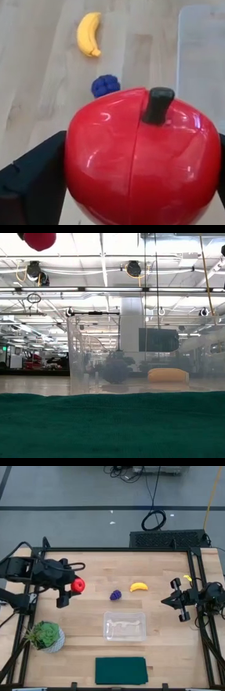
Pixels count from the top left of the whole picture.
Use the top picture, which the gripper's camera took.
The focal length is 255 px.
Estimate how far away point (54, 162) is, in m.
0.080
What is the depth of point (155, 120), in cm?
8.2
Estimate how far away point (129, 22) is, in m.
0.497
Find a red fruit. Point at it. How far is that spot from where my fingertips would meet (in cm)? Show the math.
Where the fingertips would meet: pixel (144, 146), depth ~ 11.0 cm
Red fruit: pixel (141, 163), depth ~ 7.5 cm
Forward = object depth - fingertip depth = 7.5 - 11.0 = -3.5 cm
Right of the fingertips ~ -0.4 cm
Down from the fingertips ~ -0.1 cm
Distance = sqrt(forward**2 + right**2 + down**2) = sqrt((-3.5)**2 + (-0.4)**2 + (-0.1)**2) = 3.5 cm
